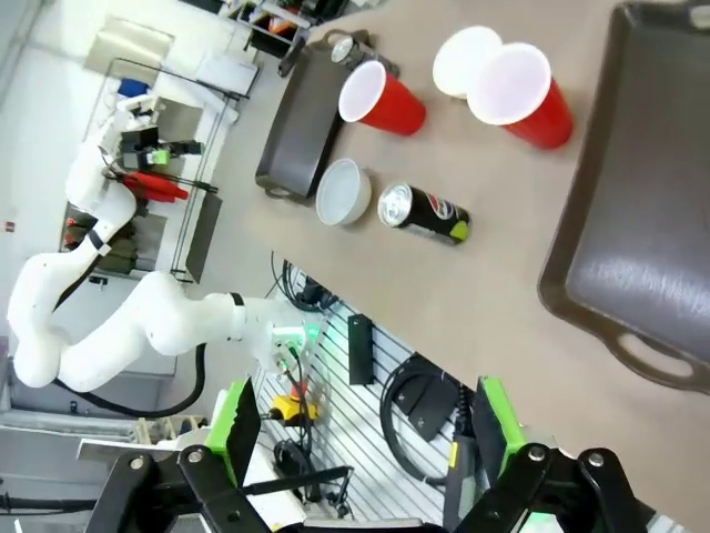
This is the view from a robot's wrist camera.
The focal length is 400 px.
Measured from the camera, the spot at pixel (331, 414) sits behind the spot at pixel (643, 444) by 576 millimeters.
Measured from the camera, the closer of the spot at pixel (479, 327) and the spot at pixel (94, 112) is the spot at pixel (479, 327).
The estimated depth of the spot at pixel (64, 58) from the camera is 2666 millimeters.
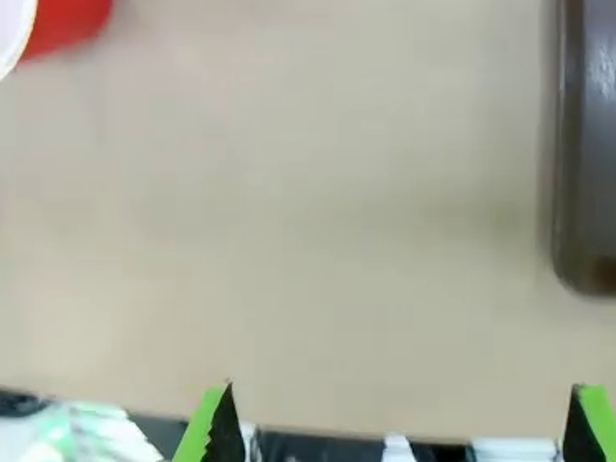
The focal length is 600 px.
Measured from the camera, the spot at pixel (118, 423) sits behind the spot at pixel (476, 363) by 291 millimeters.
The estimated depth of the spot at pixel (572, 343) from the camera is 362 millimeters.
